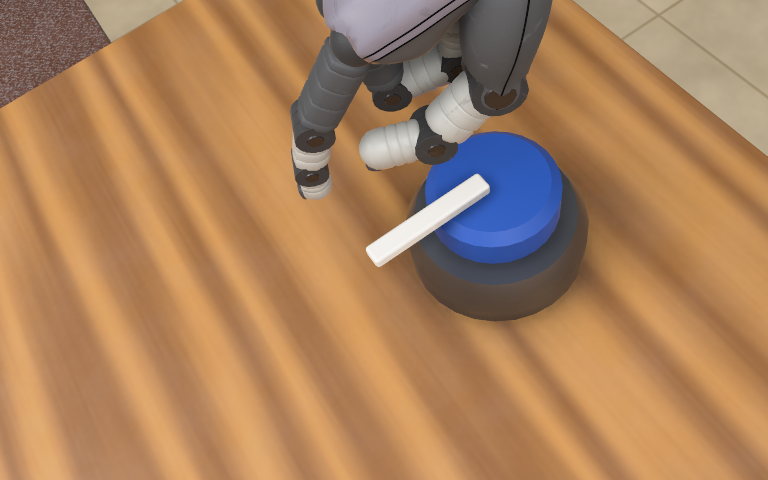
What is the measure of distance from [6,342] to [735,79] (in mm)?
1371

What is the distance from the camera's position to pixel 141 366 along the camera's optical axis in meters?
0.46

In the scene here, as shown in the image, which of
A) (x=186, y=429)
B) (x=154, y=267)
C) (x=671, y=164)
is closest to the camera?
(x=186, y=429)

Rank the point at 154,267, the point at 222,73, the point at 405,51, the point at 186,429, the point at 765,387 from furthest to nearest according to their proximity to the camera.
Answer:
the point at 222,73
the point at 154,267
the point at 186,429
the point at 765,387
the point at 405,51

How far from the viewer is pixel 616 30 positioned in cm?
150.7

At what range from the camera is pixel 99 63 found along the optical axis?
0.59 m

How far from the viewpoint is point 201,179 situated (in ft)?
1.71

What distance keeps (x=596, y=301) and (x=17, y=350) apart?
0.38 m

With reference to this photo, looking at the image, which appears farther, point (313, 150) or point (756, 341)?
point (756, 341)

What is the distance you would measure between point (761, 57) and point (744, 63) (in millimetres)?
36

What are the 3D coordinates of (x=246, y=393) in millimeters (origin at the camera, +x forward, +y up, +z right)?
(437, -94, -84)

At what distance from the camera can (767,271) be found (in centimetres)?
41.8

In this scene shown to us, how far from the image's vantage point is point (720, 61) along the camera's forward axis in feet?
4.68

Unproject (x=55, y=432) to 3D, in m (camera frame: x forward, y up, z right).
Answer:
(0.447, -0.120, -0.205)

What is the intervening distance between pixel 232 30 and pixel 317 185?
0.34m

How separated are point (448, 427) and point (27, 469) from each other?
0.850ft

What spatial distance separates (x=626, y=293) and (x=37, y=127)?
18.20 inches

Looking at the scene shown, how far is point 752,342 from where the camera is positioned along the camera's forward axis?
1.313ft

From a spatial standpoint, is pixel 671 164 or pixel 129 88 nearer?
pixel 671 164

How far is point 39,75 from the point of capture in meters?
1.04

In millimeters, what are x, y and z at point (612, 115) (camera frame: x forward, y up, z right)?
(486, 84, 155)

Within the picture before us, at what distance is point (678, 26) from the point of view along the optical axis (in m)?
1.49

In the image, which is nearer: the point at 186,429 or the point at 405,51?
the point at 405,51
